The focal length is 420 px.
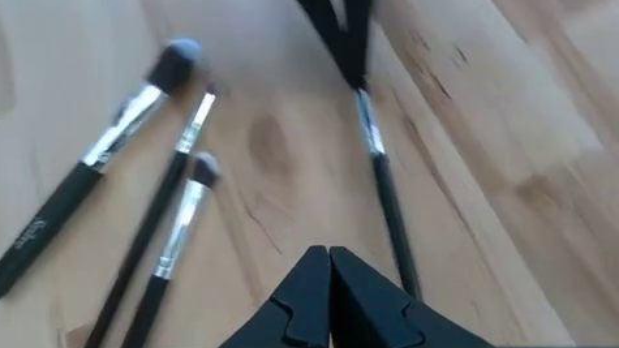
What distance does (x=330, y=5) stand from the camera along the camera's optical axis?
6.61 inches

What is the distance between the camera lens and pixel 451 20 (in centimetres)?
18.1

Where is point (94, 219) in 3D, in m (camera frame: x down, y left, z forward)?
(0.021, 0.097, 0.186)

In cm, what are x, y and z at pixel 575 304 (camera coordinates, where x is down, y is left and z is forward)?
(4.2, -8.5, 13.7)

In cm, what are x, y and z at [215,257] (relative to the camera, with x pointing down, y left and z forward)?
(3.4, 3.8, 16.8)

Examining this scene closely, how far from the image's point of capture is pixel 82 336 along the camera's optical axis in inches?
6.63

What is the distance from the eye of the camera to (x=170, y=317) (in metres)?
0.163

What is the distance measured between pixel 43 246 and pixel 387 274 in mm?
151

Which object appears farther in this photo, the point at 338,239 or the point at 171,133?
the point at 171,133

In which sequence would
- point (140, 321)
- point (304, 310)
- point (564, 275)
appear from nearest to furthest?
point (304, 310) → point (564, 275) → point (140, 321)

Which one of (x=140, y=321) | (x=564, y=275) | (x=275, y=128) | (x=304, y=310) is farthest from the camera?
(x=275, y=128)

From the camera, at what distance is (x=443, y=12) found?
0.600 feet

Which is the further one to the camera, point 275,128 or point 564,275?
point 275,128

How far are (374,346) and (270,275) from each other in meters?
0.099

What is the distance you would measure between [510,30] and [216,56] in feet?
0.417

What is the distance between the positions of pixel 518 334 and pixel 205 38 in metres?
0.181

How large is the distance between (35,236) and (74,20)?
126mm

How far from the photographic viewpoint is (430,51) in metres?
0.178

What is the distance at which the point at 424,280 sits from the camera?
0.487 ft

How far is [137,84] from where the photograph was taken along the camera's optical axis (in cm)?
20.7

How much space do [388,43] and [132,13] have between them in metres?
0.138

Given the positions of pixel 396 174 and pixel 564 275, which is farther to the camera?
pixel 396 174

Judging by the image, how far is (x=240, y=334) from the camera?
6.2cm
